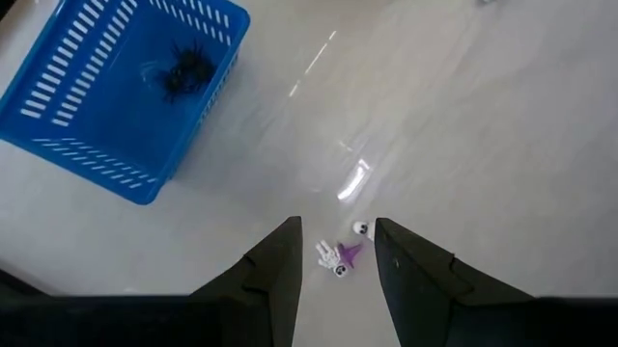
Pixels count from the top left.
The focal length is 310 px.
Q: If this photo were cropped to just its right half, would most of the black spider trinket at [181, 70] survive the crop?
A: no
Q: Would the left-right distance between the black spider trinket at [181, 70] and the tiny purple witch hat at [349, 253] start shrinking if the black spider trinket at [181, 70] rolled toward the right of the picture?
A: yes
